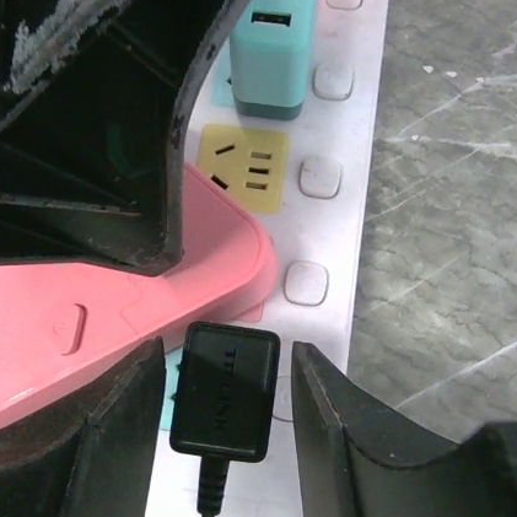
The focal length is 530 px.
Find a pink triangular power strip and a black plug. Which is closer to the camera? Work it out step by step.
Pink triangular power strip: at (16, 332), depth ≈ 16.6 cm
Black plug: at (230, 354), depth ≈ 14.2 cm
Compare the depths: 14.2 < 16.6
Answer: black plug
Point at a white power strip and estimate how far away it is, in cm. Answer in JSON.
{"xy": [313, 227], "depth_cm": 20.0}
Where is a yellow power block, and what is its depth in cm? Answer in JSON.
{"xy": [241, 160], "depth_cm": 20.7}
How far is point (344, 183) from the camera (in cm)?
20.4
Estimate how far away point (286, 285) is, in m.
0.195
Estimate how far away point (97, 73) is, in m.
0.089
